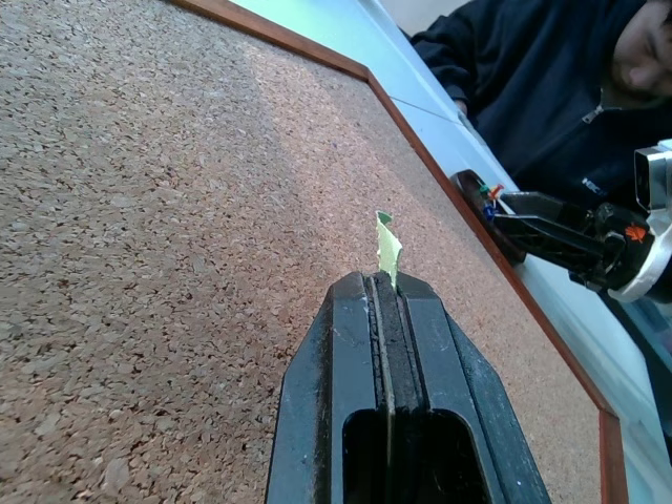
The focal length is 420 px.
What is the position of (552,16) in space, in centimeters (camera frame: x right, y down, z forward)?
(39.0, -43.3, 73.5)

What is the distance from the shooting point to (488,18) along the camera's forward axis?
824 millimetres

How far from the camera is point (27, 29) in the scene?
104mm

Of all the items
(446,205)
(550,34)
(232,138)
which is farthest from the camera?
(550,34)

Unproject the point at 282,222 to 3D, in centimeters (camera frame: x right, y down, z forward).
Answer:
(-1.8, -1.1, 13.4)

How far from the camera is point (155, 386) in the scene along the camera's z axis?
0.078m

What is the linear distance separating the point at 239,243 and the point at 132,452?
0.193 ft

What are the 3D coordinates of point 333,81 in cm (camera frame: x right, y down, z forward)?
(-0.2, -10.4, 24.5)

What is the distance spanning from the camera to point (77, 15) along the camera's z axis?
0.119m

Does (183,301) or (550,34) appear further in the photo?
(550,34)

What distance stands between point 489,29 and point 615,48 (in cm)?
24.6

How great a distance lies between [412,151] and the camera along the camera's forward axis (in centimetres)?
27.8

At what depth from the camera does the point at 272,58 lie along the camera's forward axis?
7.90 inches

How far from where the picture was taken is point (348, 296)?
86mm

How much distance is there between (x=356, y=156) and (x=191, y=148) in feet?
0.328

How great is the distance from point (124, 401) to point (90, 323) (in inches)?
0.63

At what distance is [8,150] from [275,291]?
0.067 metres

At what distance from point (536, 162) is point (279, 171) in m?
0.703

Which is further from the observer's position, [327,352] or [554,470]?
[554,470]

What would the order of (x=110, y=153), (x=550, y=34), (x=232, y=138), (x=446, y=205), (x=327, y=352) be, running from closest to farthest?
(x=327, y=352), (x=110, y=153), (x=232, y=138), (x=446, y=205), (x=550, y=34)

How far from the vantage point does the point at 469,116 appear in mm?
805

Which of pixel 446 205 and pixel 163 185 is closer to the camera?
pixel 163 185

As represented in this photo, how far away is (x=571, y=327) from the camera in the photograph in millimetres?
350
